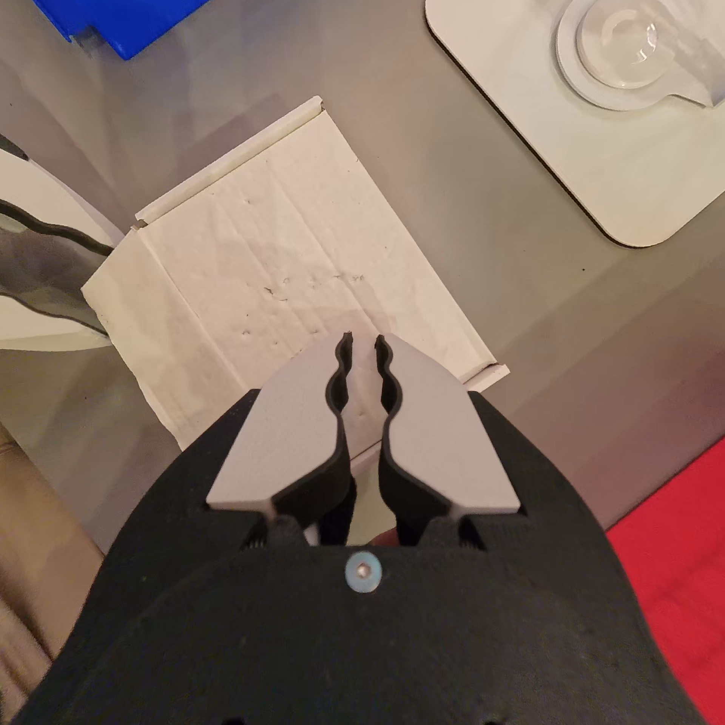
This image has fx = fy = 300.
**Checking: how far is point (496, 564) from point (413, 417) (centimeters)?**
That's roughly 3.9 centimeters.

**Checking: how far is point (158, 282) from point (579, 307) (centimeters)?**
That's roughly 24.1 centimeters.

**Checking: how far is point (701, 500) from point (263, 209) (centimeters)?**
That's roughly 27.4 centimeters.

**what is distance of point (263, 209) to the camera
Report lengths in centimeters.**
14.4 centimeters, roughly.

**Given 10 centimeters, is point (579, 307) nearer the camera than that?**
no

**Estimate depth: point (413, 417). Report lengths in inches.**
The camera is 3.3 inches from point (413, 417).

